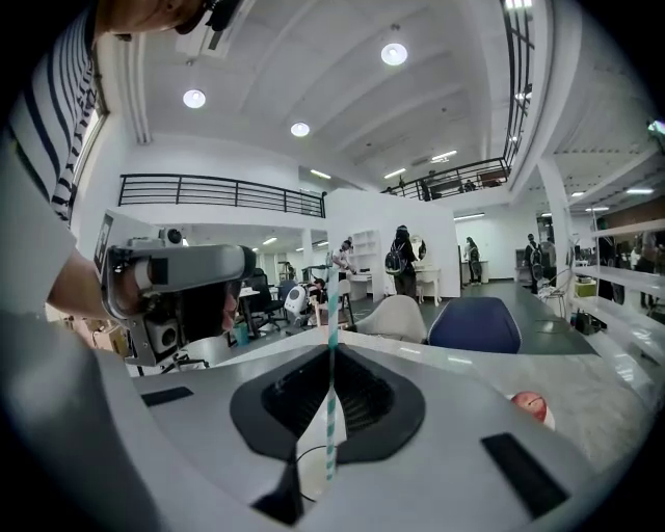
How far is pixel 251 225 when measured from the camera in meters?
4.089

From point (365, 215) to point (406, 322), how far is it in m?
3.901

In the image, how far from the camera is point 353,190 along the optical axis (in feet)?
14.724

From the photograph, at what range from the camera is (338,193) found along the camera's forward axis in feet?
16.164

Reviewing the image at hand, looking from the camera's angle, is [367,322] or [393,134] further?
[393,134]

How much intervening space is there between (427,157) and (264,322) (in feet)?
29.227

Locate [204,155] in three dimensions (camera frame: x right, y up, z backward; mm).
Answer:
(-3580, 3082, -3025)

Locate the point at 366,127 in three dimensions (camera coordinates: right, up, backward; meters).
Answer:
(1.173, 5.052, -4.497)

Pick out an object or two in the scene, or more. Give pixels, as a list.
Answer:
- teal-and-white striped straw [331, 395]
- cup [309, 463]

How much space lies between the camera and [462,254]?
174.71 inches

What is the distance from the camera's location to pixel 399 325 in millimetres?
923

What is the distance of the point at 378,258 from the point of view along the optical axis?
4.145 meters

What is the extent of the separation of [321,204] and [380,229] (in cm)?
273.2

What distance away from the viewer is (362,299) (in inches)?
175.82

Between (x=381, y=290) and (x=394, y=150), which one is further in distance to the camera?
(x=394, y=150)

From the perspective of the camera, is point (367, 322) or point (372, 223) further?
point (372, 223)

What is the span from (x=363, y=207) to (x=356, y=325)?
12.971ft

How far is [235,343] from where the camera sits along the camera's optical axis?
2.129 meters
